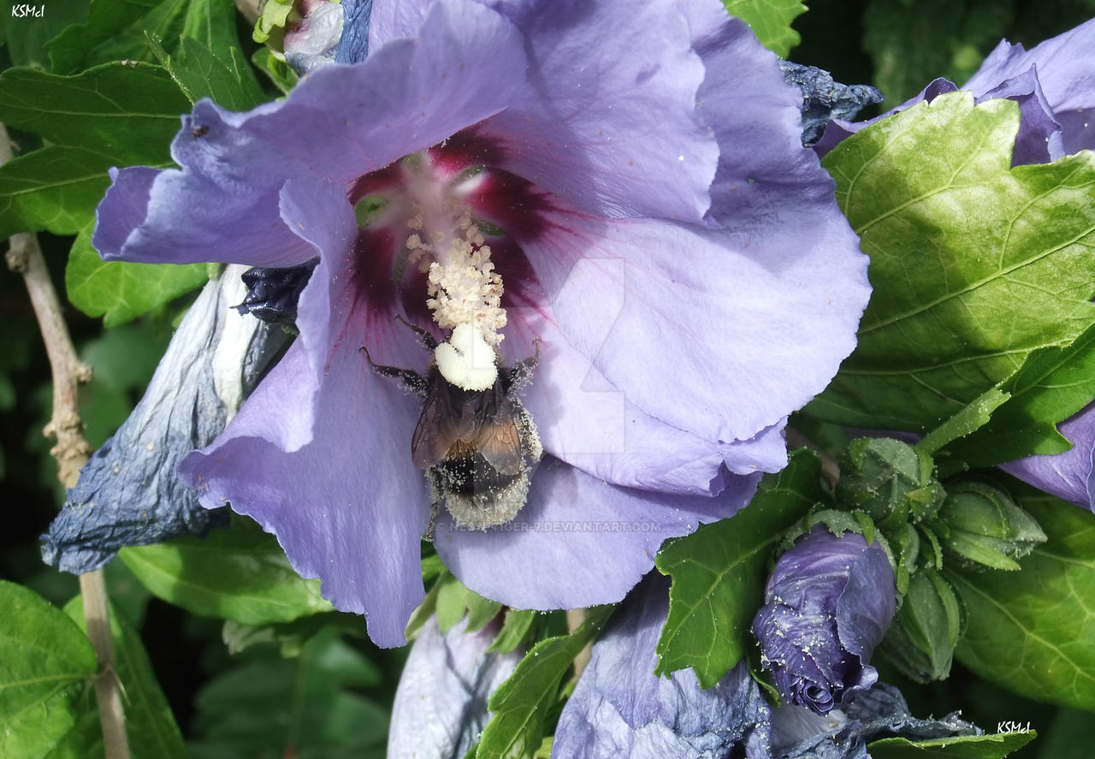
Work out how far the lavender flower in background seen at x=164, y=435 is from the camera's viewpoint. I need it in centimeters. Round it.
18
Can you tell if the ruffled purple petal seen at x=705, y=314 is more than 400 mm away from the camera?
Nope
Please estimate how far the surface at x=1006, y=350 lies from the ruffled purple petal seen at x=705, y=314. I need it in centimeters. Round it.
4
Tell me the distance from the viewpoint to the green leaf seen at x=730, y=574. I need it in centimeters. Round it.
18
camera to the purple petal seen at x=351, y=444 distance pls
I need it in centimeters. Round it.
17
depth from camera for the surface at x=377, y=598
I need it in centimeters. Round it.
17
